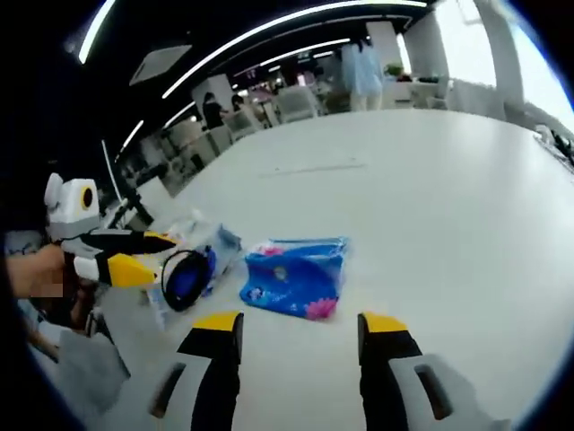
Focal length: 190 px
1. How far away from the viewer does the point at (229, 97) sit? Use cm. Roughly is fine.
Somewhere near 402 cm.
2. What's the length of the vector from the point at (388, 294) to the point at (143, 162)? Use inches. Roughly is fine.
Best guess: 222 in.
